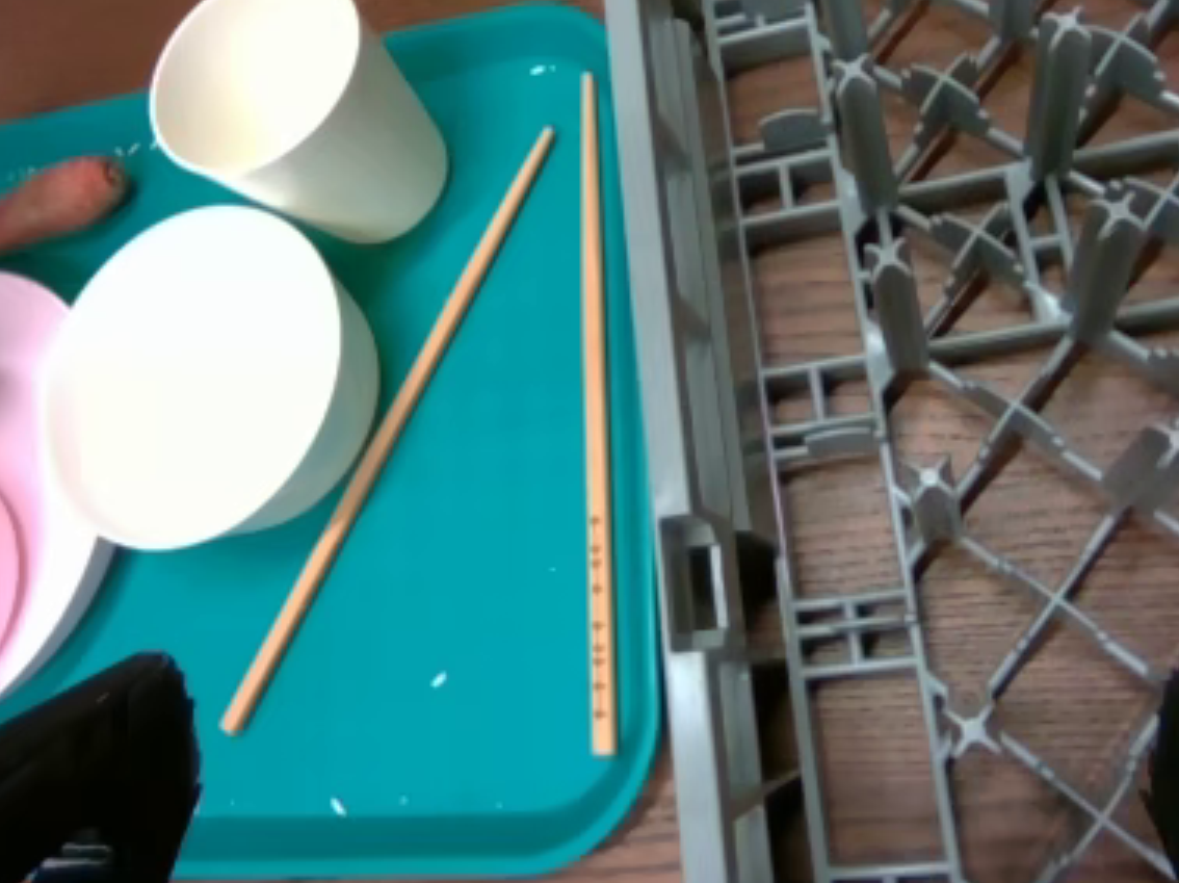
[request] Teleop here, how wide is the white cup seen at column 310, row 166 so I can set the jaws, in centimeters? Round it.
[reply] The white cup seen at column 310, row 166: about 7cm.
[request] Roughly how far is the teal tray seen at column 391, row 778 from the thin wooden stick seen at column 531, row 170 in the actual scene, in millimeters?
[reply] Roughly 216mm.
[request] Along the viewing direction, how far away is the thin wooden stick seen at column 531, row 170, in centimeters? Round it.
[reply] The camera is 38cm from the thin wooden stick seen at column 531, row 170.
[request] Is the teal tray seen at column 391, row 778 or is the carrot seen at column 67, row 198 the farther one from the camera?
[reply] The carrot is the more distant one.
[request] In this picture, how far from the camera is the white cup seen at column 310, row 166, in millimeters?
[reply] Close to 329mm.
